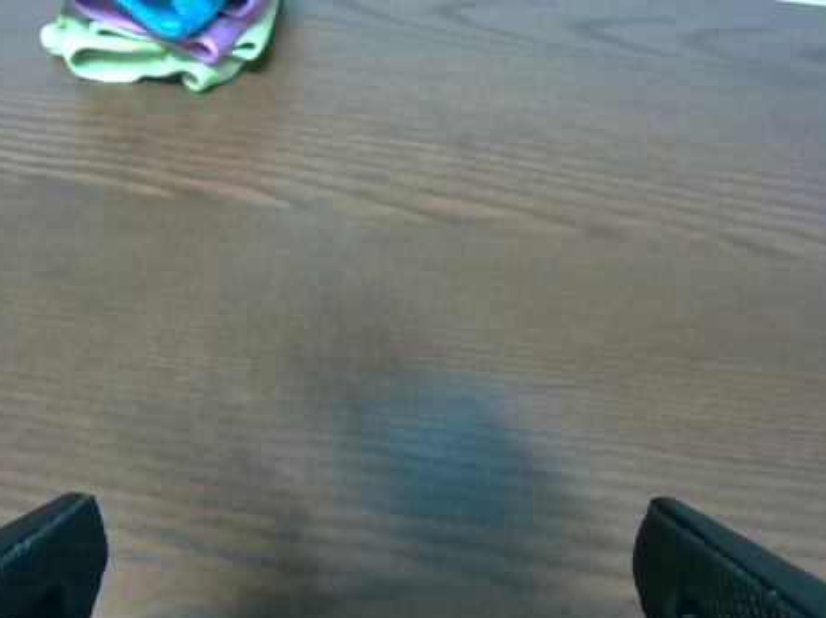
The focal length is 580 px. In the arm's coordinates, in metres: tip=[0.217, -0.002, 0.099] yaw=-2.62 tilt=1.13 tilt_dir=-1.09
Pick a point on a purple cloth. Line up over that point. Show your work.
Purple cloth: at (211, 41)
Spot straight below the gripper: below the picture
Error right in the picture ≈ -0.083 m
Error up in the picture ≈ 0.301 m
Picture right, in the arm's axes = (cos(yaw), sin(yaw)) = (cos(-2.62), sin(-2.62)) = (-0.867, -0.498)
Picture up, in the arm's axes = (-sin(yaw), cos(yaw)) = (0.498, -0.867)
Move = error right × picture right + error up × picture up = -0.083 × (-0.867, -0.498) + 0.301 × (0.498, -0.867) = (0.222, -0.220) m
Target = tip + move = (0.217, -0.002) + (0.222, -0.220) = (0.439, -0.222) m
Distance to move = √(0.222² + (-0.220)²) = 0.313 m
Lined up already (within 0.02 m)? 0.313 ≥ 0.02, so no
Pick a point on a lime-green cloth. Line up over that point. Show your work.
Lime-green cloth: at (108, 54)
Spot straight below the gripper: below the picture
Error right in the picture ≈ -0.148 m
Error up in the picture ≈ 0.308 m
Picture right, in the arm's axes = (cos(yaw), sin(yaw)) = (cos(-2.62), sin(-2.62)) = (-0.867, -0.498)
Picture up, in the arm's axes = (-sin(yaw), cos(yaw)) = (0.498, -0.867)
Move = error right × picture right + error up × picture up = -0.148 × (-0.867, -0.498) + 0.308 × (0.498, -0.867) = (0.282, -0.193) m
Target = tip + move = (0.217, -0.002) + (0.282, -0.193) = (0.499, -0.195) m
Distance to move = √(0.282² + (-0.193)²) = 0.342 m
Lined up already (within 0.02 m)? 0.342 ≥ 0.02, so no
